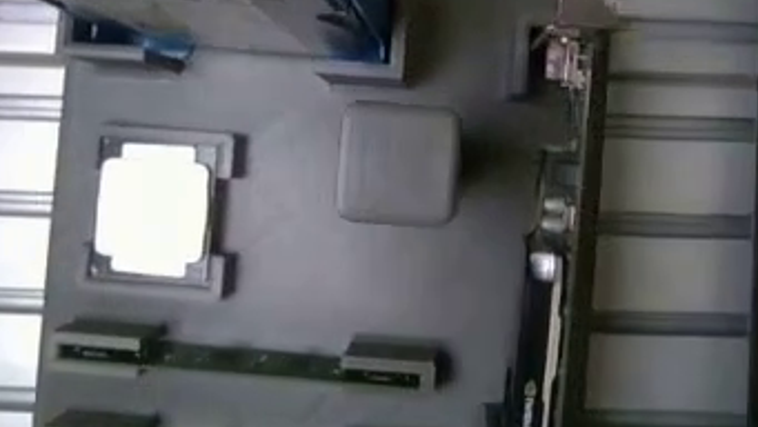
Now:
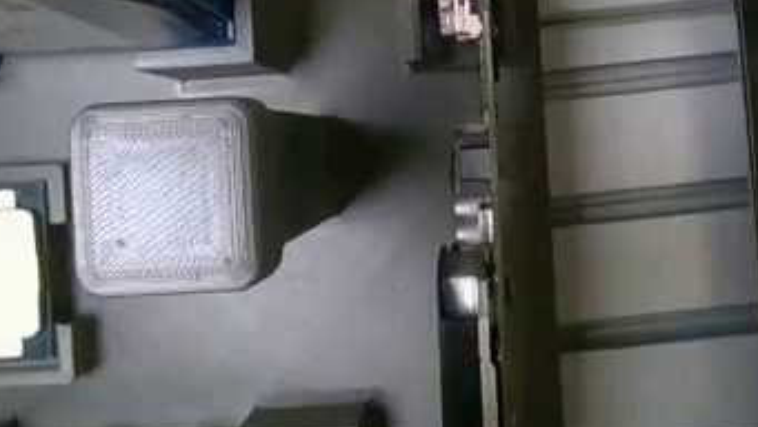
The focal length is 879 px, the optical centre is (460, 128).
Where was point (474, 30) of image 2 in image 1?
[578, 81]
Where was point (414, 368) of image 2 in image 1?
[477, 327]
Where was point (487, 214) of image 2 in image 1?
[571, 210]
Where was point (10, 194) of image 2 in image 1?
[191, 152]
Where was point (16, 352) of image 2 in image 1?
[180, 273]
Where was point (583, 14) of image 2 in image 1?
[640, 74]
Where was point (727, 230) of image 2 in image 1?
[731, 254]
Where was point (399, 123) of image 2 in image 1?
[491, 138]
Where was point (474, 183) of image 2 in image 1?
[561, 188]
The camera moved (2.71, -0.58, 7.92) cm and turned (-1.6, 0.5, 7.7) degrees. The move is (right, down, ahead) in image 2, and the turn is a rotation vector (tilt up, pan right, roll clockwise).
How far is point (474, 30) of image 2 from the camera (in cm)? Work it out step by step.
Match in image 1: (578, 81)
Lens distortion: small
With the camera's turn undone = (578, 81) rotated by (1.6, -0.5, -7.7) degrees = (561, 42)
Disparity in x = 561 - 474 = 87 px
Pixels from centre = 561 - 460 = 101 px
Depth = (focal length × move right - pixels from centre × move ahead) / disparity = (879 × 2.71 - 101 × 7.92) / 87 = (2382.09 - 799.92) / 87 = 1582.17 / 87 = 18.2 cm
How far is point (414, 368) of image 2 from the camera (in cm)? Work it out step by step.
Match in image 1: (477, 327)
Lens distortion: small
With the camera's turn undone = (477, 327) rotated by (1.6, -0.5, -7.7) degrees = (494, 298)
Disparity in x = 494 - 414 = 80 px
Pixels from centre = 494 - 460 = 34 px
Depth = (focal length × move right - pixels from centre × move ahead) / disparity = (879 × 2.71 - 34 × 7.92) / 80 = (2382.09 - 269.28) / 80 = 2112.81 / 80 = 26.4 cm
